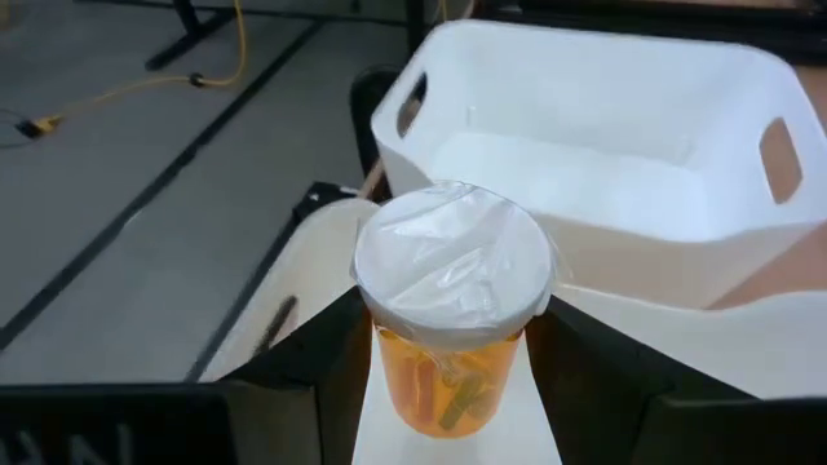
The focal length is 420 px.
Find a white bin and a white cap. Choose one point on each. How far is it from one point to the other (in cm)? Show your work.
White bin: at (604, 124), depth ≈ 28.6 cm
White cap: at (455, 260), depth ≈ 9.2 cm
Gap in the image plane ≈ 14.5 cm
Depth gap = 28.6 − 9.2 = 19.4 cm
Straight-line distance = √(gap in the image plane² + depth gap²) = √(14.5² + 19.4²) = 24.2 cm
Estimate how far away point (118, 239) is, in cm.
143.5
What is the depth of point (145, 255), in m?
1.385
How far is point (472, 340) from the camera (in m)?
0.085
